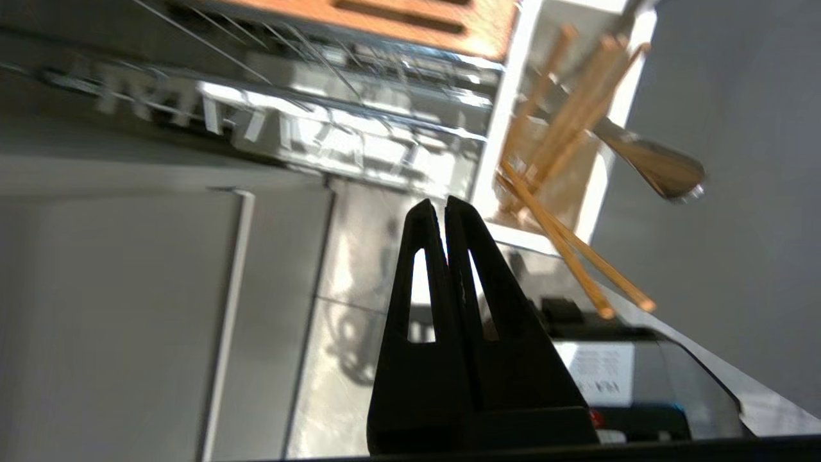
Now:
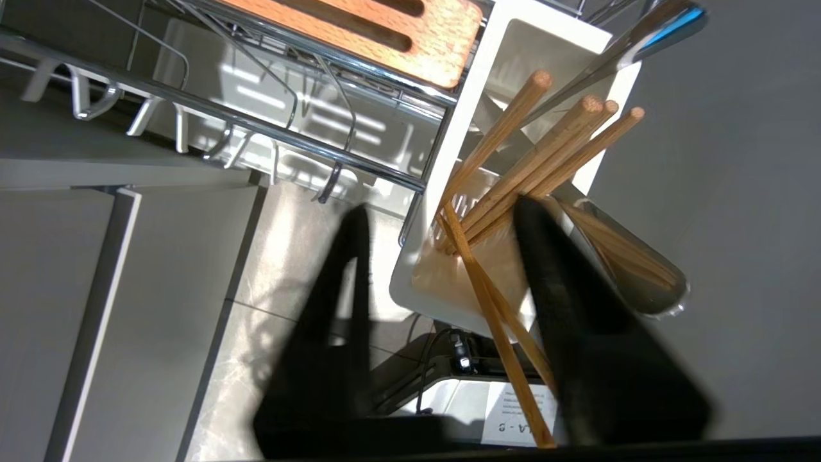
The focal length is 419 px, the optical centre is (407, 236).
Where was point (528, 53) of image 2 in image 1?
[559, 20]
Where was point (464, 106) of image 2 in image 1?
[511, 74]
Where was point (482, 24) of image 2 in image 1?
[518, 5]
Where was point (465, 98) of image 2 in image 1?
[510, 62]
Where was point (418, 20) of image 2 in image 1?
[467, 9]
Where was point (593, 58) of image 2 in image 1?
[615, 18]
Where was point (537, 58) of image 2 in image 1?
[567, 22]
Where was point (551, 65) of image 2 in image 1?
[579, 26]
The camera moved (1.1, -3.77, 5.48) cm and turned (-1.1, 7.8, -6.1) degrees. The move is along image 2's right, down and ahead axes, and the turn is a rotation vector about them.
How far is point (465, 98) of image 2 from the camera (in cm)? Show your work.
In image 1: (510, 62)
Lens distortion: small
With the camera's turn undone = (510, 62) rotated by (1.1, -7.8, 6.1) degrees = (470, 66)
Shift in y = 66 - 98 = -32 px
Pixels from centre = 66 - 236 = -170 px
Depth = (focal length × move down - pixels from centre × move ahead) / shift = (419 × (-3.77) - (-170) × 5.48) / (-32) = (-1579.63 - (-931.6)) / (-32) = -648.03 / (-32) = 20.3 cm
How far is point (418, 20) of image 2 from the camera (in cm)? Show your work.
In image 1: (467, 9)
Lens distortion: small
With the camera's turn undone = (467, 9) rotated by (1.1, -7.8, 6.1) degrees = (434, 6)
Shift in x = 434 - 418 = 16 px
Pixels from centre = 434 - 407 = 27 px
Depth = (focal length × move right - pixels from centre × move ahead) / shift = (419 × 1.1 - 27 × 5.48) / 16 = (460.9 - 147.96) / 16 = 312.94 / 16 = 19.6 cm
